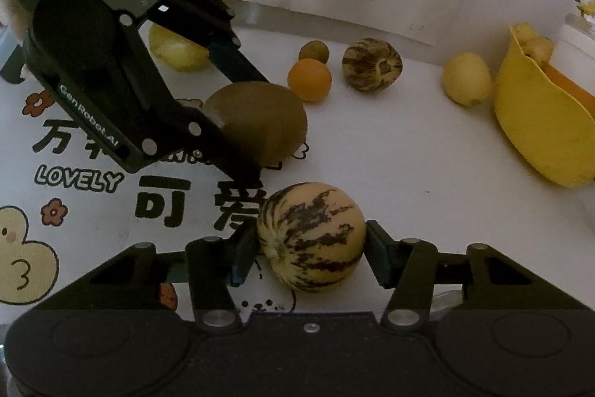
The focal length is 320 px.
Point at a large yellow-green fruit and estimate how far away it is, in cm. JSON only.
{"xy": [466, 78], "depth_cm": 29.0}
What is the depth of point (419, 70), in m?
0.339
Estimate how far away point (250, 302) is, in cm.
14.3
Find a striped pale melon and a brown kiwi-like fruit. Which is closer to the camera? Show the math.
Striped pale melon: at (311, 229), depth: about 11.7 cm
Brown kiwi-like fruit: at (262, 117), depth: about 16.7 cm
Compare the depths: 11.7 < 16.7
Closer: striped pale melon
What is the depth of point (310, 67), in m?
0.238
